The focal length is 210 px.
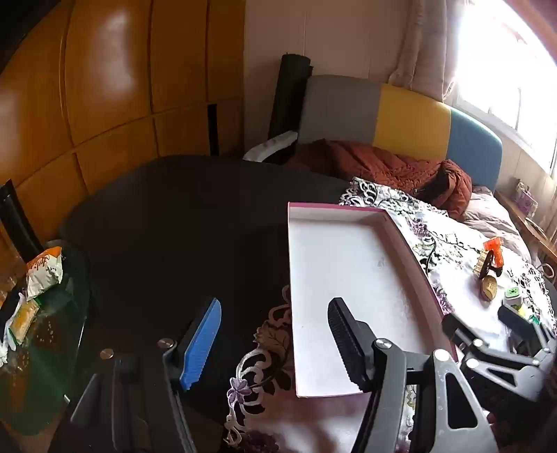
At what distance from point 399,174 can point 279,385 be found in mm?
799

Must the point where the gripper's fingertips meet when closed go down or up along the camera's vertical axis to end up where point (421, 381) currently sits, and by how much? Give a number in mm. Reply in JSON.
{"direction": "down", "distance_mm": 19}

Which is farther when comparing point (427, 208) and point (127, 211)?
point (427, 208)

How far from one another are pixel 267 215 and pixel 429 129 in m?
0.94

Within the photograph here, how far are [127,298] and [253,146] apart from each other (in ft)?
4.67

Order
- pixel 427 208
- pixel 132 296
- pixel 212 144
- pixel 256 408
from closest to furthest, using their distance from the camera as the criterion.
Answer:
pixel 256 408 → pixel 132 296 → pixel 427 208 → pixel 212 144

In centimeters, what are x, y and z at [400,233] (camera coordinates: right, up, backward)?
(20.8, 1.6, -30.7)

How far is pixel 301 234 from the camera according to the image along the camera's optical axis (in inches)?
13.53

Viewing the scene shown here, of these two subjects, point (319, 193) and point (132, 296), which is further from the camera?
point (319, 193)

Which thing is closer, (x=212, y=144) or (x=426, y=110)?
(x=426, y=110)

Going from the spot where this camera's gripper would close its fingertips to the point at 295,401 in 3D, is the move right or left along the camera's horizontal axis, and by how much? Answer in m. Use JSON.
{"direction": "right", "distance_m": 0.020}

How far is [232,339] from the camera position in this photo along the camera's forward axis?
212 mm

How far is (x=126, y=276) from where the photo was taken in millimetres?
267

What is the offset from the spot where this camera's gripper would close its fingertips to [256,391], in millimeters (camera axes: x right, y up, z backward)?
(-16, -106, -37)

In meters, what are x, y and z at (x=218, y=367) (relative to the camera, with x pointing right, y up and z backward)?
(-0.056, -0.125, -0.186)

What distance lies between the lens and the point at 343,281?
0.890ft

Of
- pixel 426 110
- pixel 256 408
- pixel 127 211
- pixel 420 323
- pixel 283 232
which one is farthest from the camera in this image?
pixel 426 110

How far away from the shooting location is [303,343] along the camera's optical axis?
20.7 cm

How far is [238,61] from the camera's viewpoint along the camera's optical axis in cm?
101.1

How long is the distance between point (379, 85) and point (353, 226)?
0.89 metres

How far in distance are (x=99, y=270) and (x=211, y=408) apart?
0.940 feet

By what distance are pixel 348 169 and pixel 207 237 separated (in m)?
0.57

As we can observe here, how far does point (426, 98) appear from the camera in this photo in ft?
2.14

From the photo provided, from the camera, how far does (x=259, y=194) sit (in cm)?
45.0

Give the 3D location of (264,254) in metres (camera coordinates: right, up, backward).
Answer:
(-0.013, -0.016, -0.313)

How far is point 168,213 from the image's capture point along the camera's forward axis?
395 mm

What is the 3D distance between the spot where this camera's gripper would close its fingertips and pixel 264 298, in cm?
12.9
